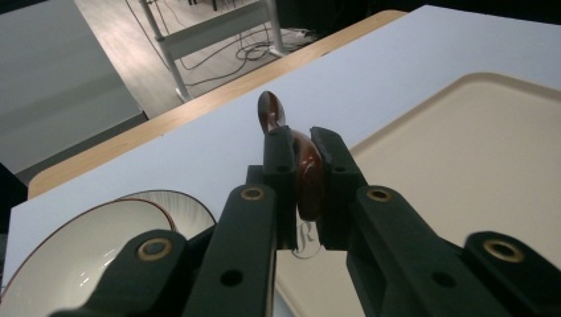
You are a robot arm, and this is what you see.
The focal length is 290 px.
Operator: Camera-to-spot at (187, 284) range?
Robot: 6.2cm.
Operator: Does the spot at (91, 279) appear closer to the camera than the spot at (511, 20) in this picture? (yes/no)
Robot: Yes.
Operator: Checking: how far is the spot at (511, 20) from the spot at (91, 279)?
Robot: 69.6cm.
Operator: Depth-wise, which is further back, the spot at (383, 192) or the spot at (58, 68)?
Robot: The spot at (58, 68).
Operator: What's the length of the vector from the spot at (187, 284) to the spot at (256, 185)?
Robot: 3.0cm.
